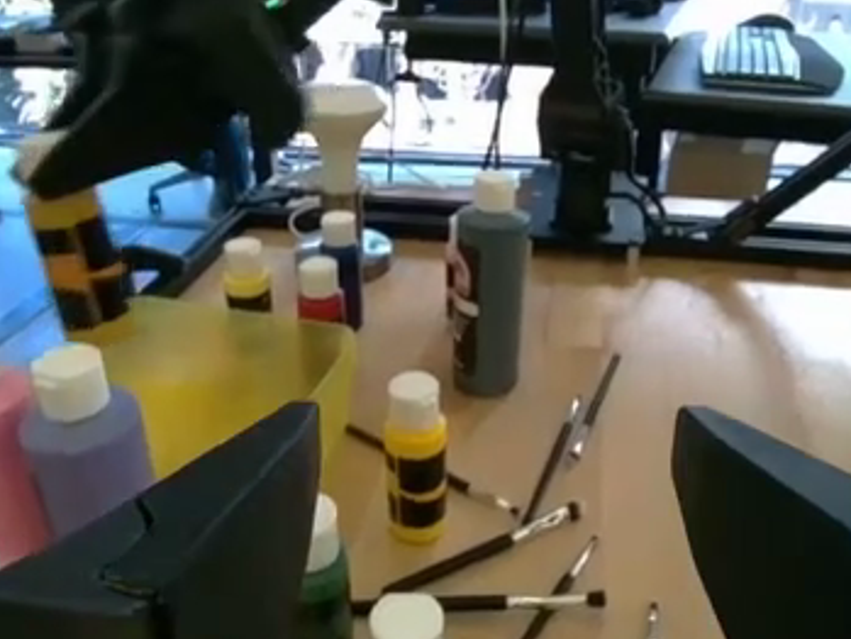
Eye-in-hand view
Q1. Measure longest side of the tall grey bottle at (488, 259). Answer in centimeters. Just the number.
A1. 16.5

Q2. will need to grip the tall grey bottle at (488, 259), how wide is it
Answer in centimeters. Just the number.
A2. 4.9

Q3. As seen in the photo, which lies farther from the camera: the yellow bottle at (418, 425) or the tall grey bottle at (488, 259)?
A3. tall grey bottle

